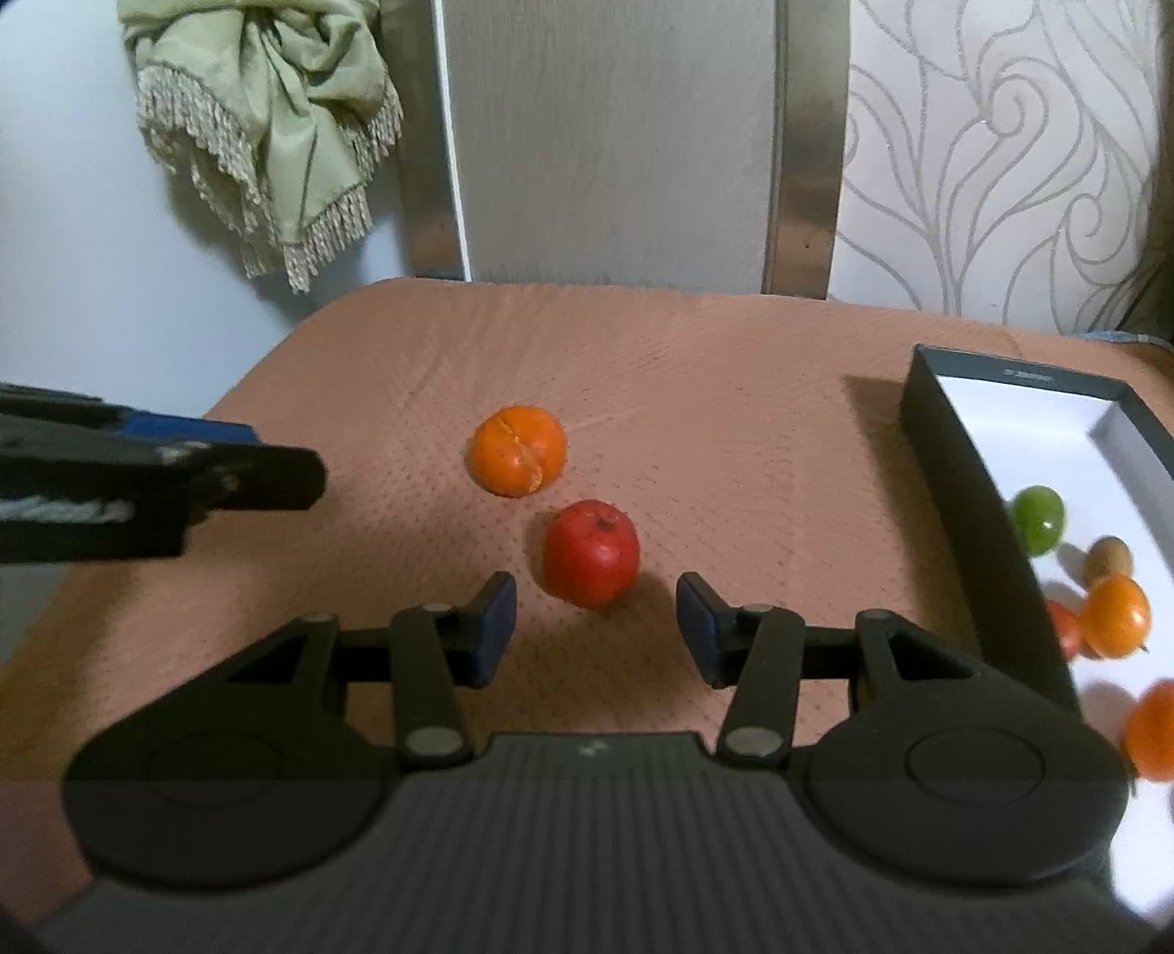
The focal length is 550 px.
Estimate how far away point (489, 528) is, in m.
0.213
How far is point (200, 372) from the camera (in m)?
0.445
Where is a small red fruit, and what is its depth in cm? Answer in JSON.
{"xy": [590, 552], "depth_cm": 16.9}
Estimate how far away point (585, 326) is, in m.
0.350
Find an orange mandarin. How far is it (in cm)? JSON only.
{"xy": [519, 450], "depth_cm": 21.4}
